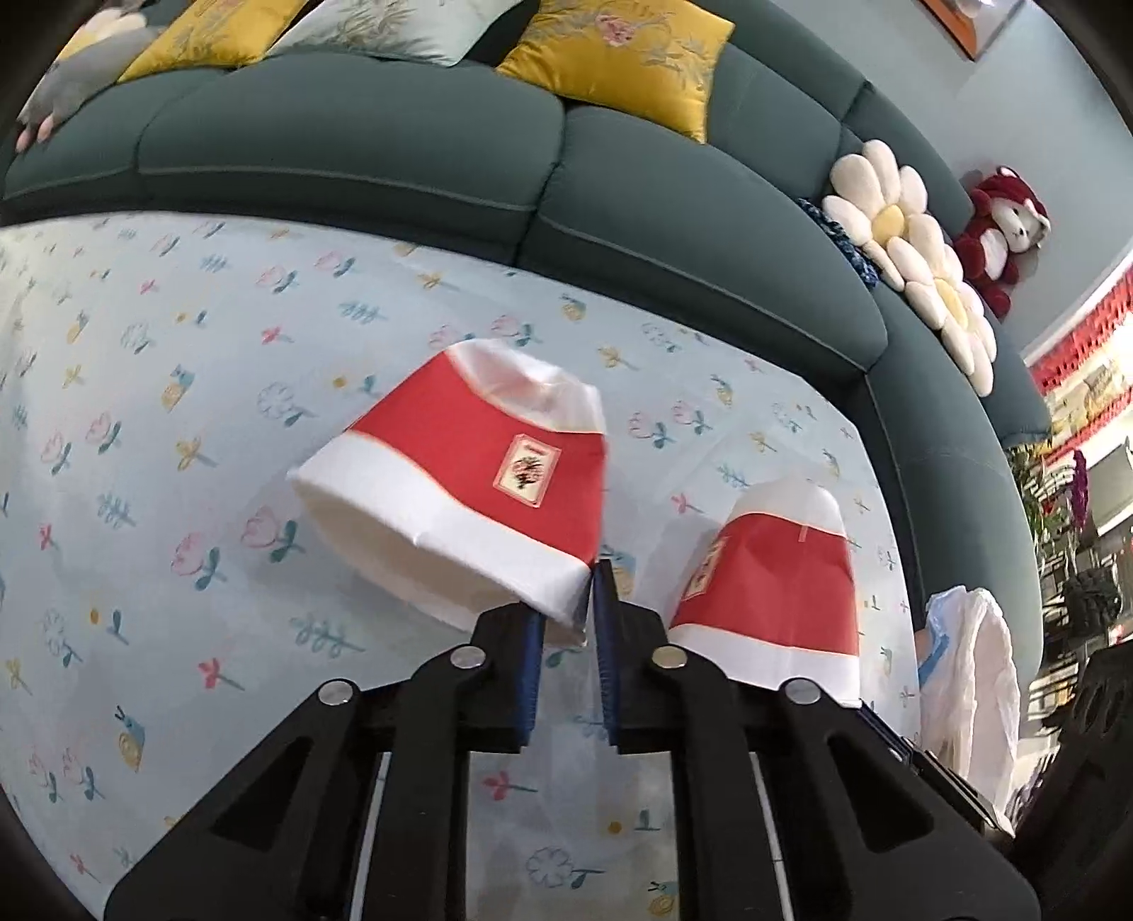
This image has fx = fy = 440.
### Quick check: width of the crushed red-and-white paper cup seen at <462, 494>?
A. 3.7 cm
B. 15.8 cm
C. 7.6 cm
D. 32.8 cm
C

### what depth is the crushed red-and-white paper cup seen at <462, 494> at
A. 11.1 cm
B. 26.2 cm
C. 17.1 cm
A

